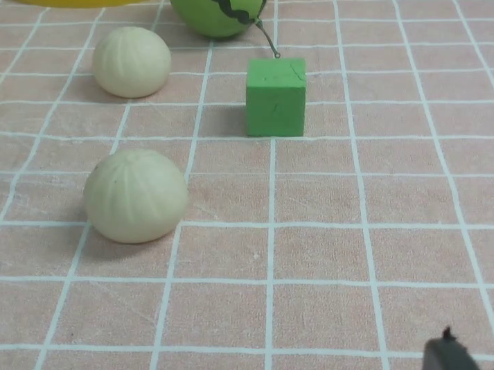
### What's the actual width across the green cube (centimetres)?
3.6

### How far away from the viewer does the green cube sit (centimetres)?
38.6

